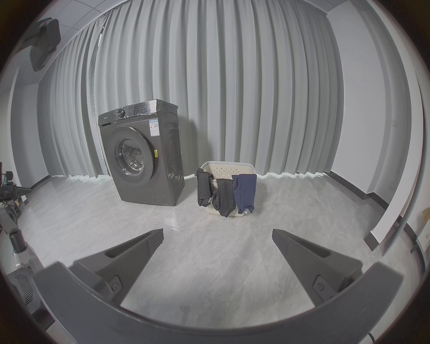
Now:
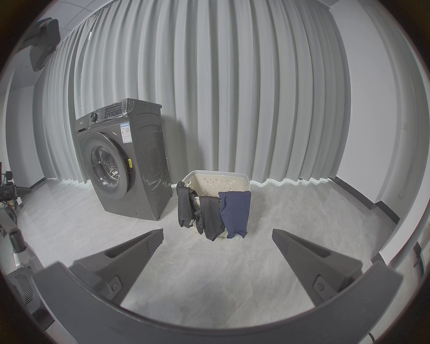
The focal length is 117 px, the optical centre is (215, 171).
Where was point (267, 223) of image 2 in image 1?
[269, 206]
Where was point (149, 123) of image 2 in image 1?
[170, 121]
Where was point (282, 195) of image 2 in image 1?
[281, 185]
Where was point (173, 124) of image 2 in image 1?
[186, 123]
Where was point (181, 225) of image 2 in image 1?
[200, 204]
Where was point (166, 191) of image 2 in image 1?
[180, 182]
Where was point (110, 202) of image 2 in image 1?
[130, 190]
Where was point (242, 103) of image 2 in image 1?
[246, 105]
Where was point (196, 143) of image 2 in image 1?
[205, 139]
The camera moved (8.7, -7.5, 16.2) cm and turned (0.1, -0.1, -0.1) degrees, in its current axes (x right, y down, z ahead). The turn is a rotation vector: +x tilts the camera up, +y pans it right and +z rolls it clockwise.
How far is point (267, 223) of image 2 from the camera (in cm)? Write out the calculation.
Match in image 1: (269, 206)
Lens distortion: too large to triangulate
Depth by eye ≈ 76.5 cm
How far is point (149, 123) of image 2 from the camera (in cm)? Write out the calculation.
Match in image 1: (170, 121)
Lens distortion: too large to triangulate
Depth by eye ≈ 68.1 cm
